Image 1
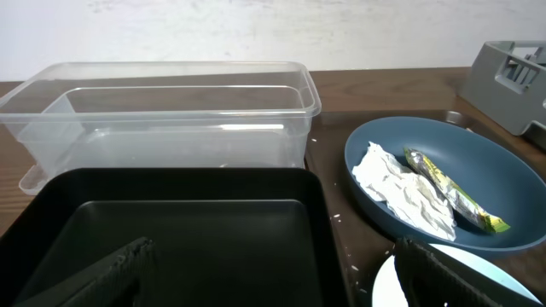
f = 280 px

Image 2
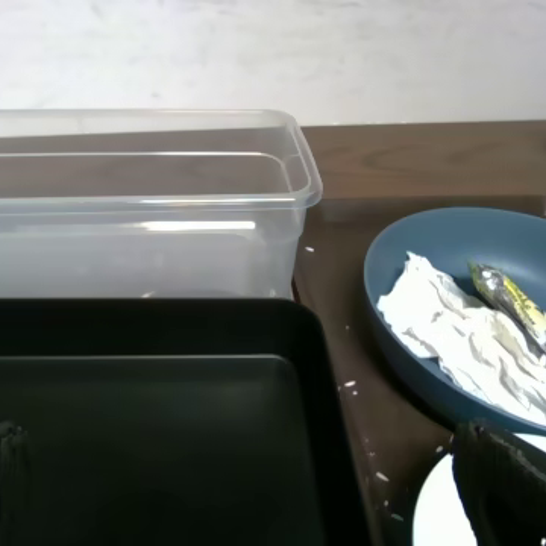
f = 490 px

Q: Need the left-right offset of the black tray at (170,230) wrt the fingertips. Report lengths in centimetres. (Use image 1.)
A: Left 10.3 cm.
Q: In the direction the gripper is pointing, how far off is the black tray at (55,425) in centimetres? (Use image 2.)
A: About 13.2 cm.
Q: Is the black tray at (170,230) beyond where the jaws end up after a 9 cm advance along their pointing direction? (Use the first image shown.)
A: Yes.
